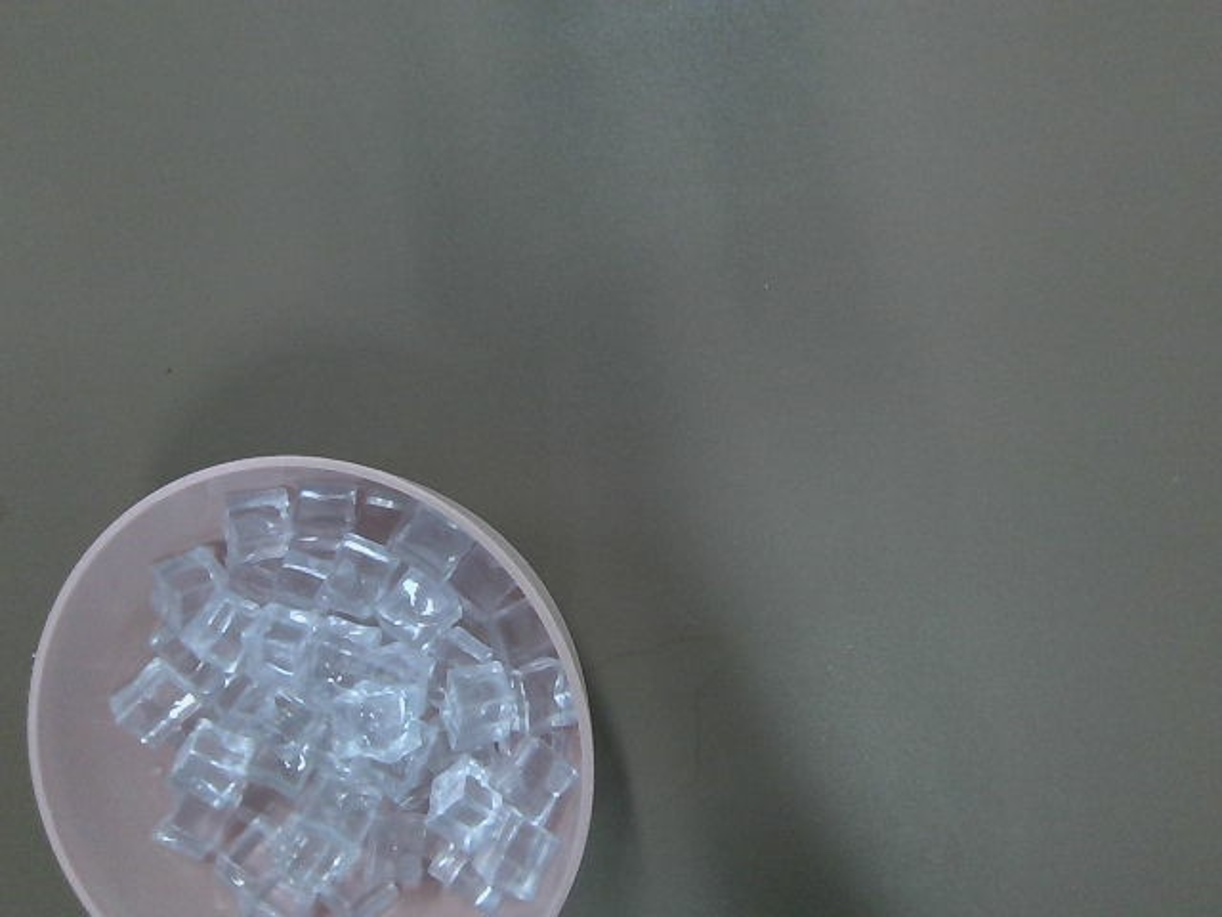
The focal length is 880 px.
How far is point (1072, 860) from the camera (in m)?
0.356
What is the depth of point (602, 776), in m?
0.382
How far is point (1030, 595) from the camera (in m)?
0.352
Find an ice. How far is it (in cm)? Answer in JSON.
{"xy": [155, 702], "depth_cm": 33.8}
